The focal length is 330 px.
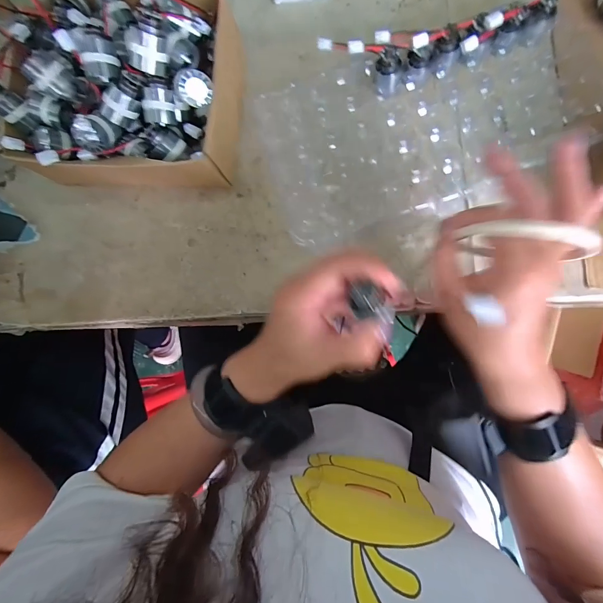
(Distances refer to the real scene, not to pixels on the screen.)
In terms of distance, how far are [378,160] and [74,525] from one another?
1.330 ft

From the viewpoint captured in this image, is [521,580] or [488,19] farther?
[488,19]

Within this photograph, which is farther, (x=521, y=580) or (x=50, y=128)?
(x=50, y=128)

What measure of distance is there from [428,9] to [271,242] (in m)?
0.319

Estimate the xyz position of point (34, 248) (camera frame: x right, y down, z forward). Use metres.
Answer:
(-0.301, -0.062, 0.388)

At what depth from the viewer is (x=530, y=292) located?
0.207m

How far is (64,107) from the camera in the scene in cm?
31.3

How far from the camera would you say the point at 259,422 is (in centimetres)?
27.9

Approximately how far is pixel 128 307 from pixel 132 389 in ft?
1.022

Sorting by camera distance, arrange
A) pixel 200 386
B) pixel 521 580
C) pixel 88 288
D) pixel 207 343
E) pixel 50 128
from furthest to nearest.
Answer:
pixel 207 343, pixel 88 288, pixel 50 128, pixel 200 386, pixel 521 580

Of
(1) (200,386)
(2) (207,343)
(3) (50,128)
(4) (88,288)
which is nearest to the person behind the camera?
(1) (200,386)

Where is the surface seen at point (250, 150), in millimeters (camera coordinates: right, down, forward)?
(-57, -172, 369)

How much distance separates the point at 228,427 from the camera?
10.95 inches

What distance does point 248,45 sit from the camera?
1.237ft

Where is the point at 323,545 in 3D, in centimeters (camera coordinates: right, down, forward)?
(1.4, 14.1, 20.2)

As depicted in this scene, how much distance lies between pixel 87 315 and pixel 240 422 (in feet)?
0.752

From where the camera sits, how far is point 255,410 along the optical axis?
27.7 cm

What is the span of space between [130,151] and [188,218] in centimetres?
8.3

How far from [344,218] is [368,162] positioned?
0.068 meters

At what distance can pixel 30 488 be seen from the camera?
1.267 feet

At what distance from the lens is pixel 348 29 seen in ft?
1.236

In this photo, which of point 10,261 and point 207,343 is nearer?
point 10,261

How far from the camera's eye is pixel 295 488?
0.235 metres
